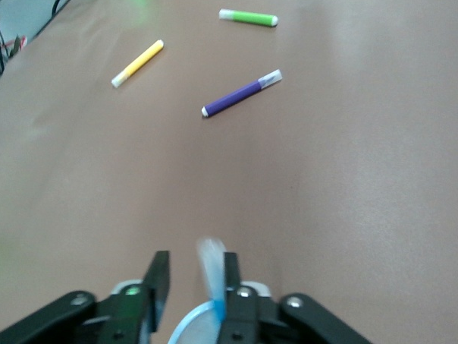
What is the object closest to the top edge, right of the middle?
A green marker
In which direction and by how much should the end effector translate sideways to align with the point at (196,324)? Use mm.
4 millimetres to the left
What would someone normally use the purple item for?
Drawing or coloring
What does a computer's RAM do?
It temporarily holds the data and programs the computer is currently using.
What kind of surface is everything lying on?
It is a smooth, plain brownish surface with a slight sheen.
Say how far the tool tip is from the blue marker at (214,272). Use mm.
60 millimetres
